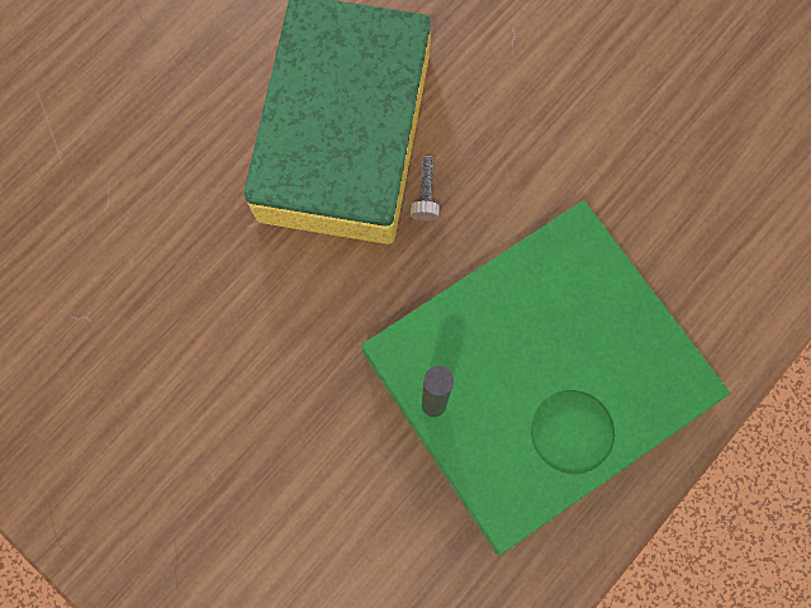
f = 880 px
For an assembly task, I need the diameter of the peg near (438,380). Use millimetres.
around 9 mm
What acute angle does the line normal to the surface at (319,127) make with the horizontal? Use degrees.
around 90 degrees
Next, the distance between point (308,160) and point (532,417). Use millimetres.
around 132 mm
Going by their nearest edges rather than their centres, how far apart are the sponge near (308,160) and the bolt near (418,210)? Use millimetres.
around 4 mm
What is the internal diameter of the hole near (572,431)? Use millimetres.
around 31 mm
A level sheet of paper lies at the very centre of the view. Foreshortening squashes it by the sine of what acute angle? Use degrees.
around 76 degrees
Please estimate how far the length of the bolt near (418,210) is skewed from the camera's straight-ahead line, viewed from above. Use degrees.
around 5 degrees
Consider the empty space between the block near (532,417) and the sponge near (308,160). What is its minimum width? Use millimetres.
around 33 mm
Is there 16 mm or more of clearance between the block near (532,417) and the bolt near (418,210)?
yes
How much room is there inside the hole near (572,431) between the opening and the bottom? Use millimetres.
around 4 mm
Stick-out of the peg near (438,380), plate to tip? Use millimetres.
around 61 mm
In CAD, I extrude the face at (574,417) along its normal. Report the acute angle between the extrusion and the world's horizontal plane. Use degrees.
around 90 degrees
